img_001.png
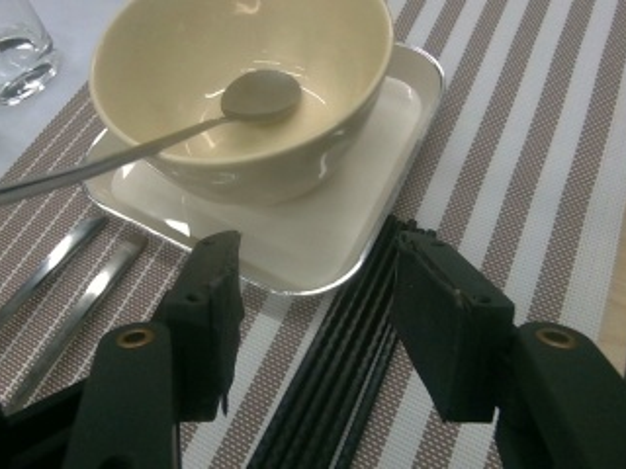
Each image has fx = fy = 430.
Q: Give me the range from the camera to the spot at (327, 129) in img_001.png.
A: Around 0.143 metres.
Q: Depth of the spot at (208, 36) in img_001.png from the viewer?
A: I'd estimate 0.209 metres.
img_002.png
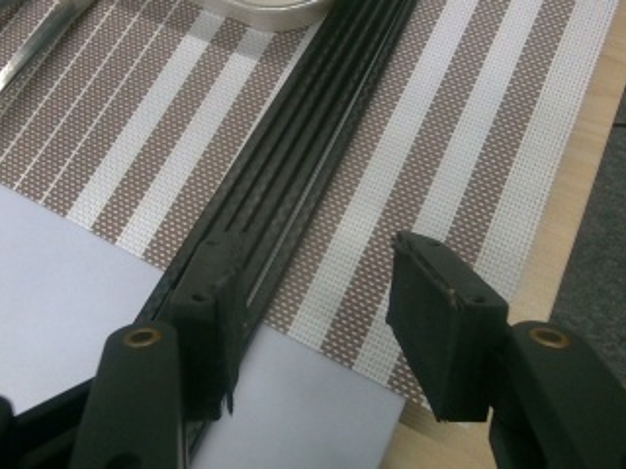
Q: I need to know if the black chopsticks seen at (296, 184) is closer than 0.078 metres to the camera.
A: no
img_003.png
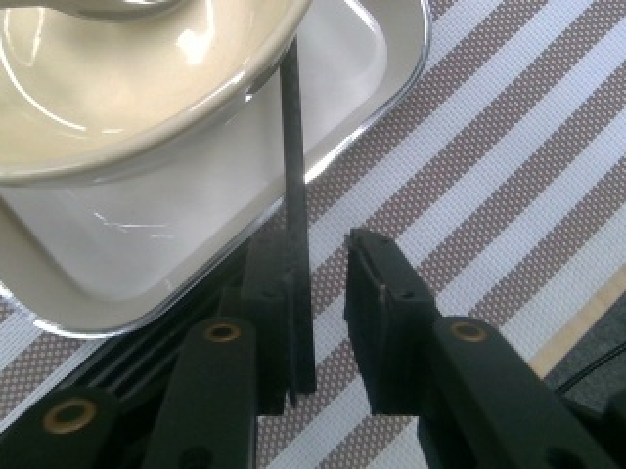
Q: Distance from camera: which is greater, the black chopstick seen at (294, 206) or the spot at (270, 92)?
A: Looks like the spot at (270, 92).
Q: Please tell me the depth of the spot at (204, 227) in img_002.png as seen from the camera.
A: The spot at (204, 227) in img_002.png sits about 0.142 metres away.
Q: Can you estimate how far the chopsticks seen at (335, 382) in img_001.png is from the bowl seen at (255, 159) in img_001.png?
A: About 0.093 metres, straight-line.
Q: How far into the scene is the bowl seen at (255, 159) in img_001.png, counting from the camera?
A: I'd say 0.139 metres.
